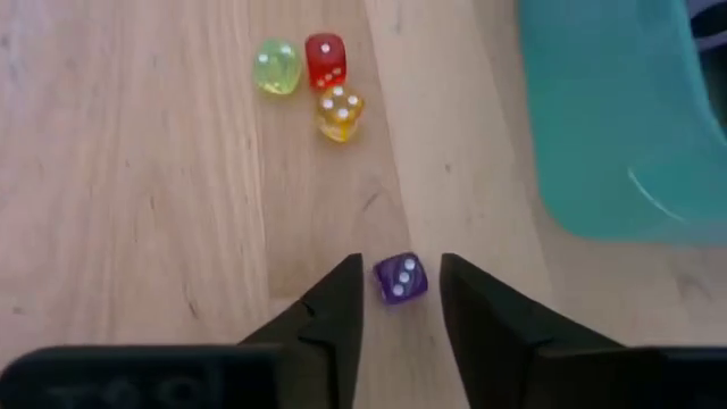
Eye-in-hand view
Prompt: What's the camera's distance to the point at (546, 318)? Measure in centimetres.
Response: 6.6 centimetres.

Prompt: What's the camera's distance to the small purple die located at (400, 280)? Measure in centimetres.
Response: 11.5 centimetres.

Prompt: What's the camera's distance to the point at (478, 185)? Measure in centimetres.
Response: 13.5 centimetres.

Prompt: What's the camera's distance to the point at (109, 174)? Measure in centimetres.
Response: 12.2 centimetres.

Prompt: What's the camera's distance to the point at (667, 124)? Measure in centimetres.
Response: 8.5 centimetres.

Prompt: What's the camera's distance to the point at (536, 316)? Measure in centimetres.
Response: 6.7 centimetres.

